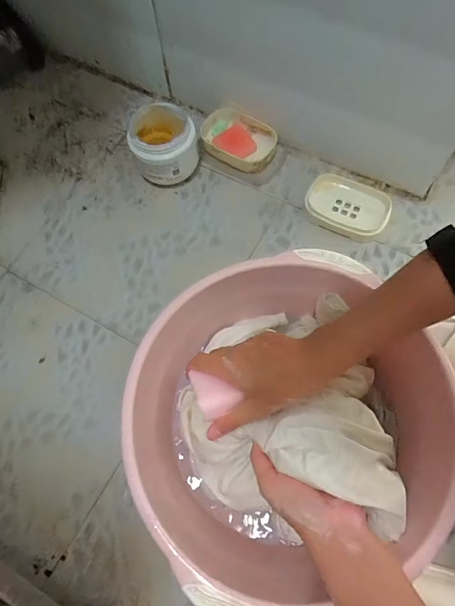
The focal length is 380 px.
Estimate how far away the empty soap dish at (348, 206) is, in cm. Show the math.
Endpoints: (306, 192), (388, 222)
Actual size: about 12.9 cm
Apparent size = sqrt((388 - 306)^2 + (222 - 192)^2) = 87 px
Depth = focal length * actual size / apparent size = 380 * 12.9 / 87 = 56.3 cm
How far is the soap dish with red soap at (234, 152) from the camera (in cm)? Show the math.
Endpoints: (202, 122), (273, 157)
Actual size: about 12.7 cm
Apparent size = sqrt((273 - 202)^2 + (157 - 122)^2) = 79 px
Depth = focal length * actual size / apparent size = 380 * 12.7 / 79 = 61.1 cm
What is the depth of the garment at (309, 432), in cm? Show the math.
Endpoints: (217, 333), (396, 540)
Actual size: about 27.8 cm
Apparent size = sqrt((396 - 217)^2 + (540 - 333)^2) = 274 px
Depth = focal length * actual size / apparent size = 380 * 27.8 / 274 = 38.6 cm
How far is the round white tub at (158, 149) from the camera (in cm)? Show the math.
Endpoints: (163, 102), (163, 186)
Actual size: about 12.7 cm
Apparent size = 186 - 102 = 84 px
Depth = focal length * actual size / apparent size = 380 * 12.7 / 84 = 57.5 cm
